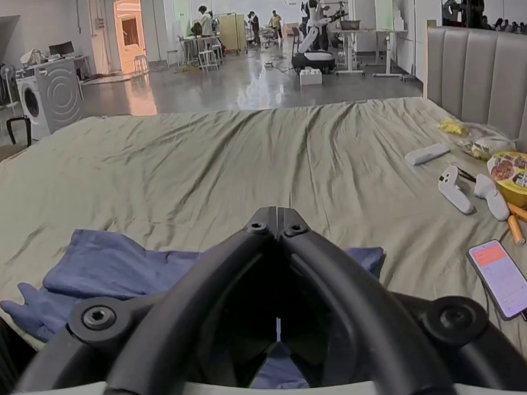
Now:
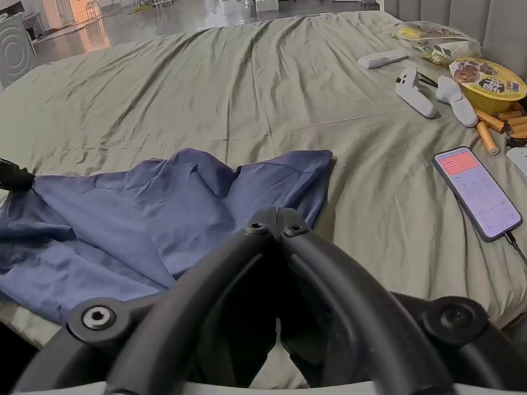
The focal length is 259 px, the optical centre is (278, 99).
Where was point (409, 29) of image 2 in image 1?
[451, 123]
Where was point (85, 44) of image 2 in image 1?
[129, 96]
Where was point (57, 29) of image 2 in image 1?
[103, 76]
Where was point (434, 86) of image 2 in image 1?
[473, 181]
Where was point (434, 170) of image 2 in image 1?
[468, 262]
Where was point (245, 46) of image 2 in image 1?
[300, 135]
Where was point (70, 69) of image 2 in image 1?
[125, 130]
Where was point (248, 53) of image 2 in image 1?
[304, 143]
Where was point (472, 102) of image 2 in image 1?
[505, 197]
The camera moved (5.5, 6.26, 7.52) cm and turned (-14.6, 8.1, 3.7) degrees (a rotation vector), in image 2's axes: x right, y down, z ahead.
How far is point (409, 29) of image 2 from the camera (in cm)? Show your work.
In image 1: (451, 123)
Lens distortion: too large to triangulate
Estimated depth: about 76.3 cm
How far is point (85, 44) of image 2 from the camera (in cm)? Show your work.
In image 1: (129, 96)
Lens distortion: too large to triangulate
Estimated depth: about 359.5 cm
